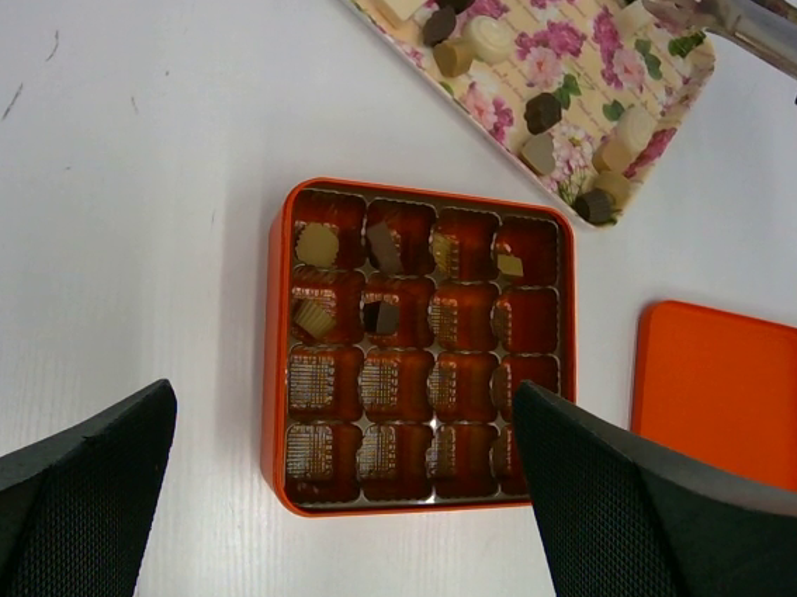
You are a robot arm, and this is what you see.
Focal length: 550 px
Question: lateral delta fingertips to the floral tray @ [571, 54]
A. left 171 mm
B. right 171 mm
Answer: B. right 171 mm

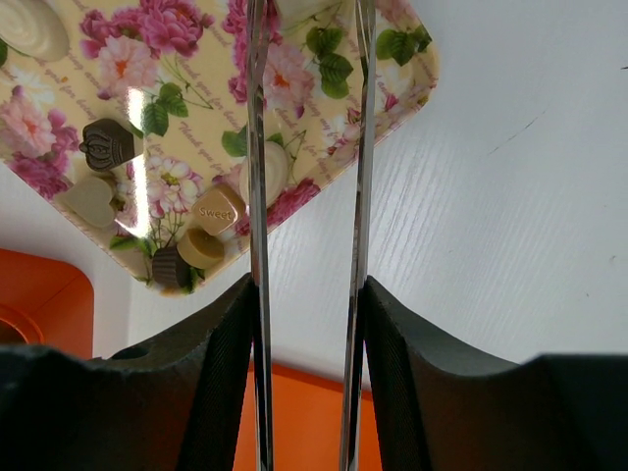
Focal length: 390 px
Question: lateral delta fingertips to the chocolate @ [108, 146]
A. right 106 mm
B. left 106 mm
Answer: B. left 106 mm

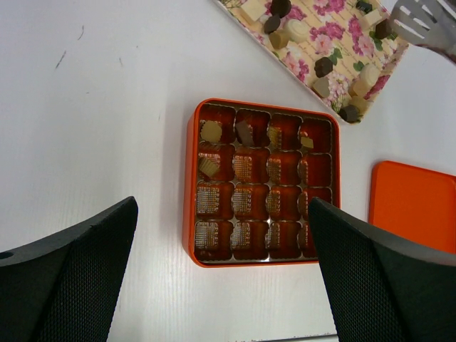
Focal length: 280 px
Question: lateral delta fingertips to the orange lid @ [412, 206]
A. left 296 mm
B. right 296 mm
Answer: B. right 296 mm

